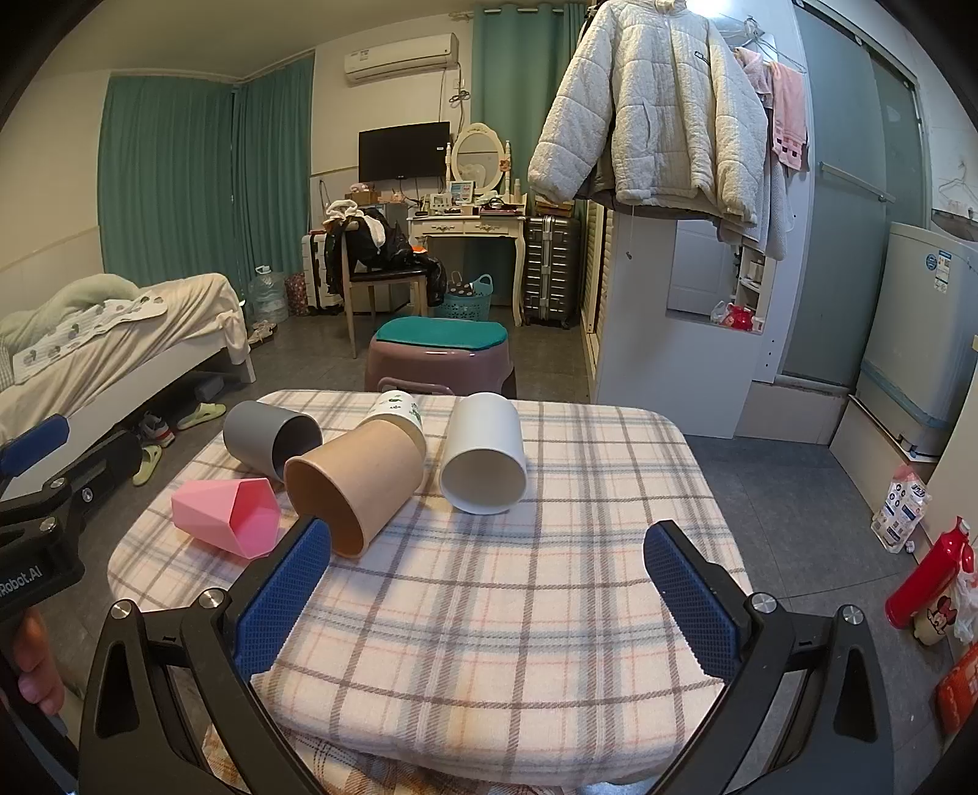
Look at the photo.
> If I tell you to grab whichever is farther right in the image, which do you take, the white cup located at (483, 462) or the grey cup located at (263, 434)?
the white cup
> Suppose someone at the camera is told the grey cup located at (263, 434) is leftward of the white cup located at (483, 462). Were they told the truth?
yes
